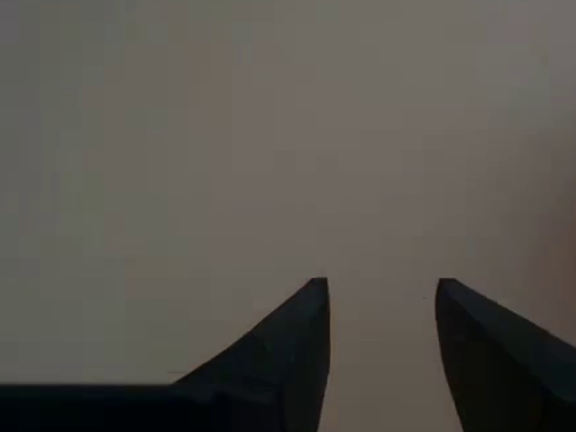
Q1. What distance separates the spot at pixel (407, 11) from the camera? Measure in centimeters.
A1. Approximately 18.2 centimeters

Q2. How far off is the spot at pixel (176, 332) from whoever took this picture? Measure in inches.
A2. Approximately 6.1 inches

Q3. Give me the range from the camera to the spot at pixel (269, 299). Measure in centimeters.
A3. Approximately 15.4 centimeters

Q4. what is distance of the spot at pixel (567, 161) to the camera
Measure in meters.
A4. Approximately 0.158 meters

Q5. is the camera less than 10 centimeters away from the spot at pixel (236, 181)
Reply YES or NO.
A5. NO

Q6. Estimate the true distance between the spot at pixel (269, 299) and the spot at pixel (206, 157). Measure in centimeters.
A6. Approximately 6.0 centimeters

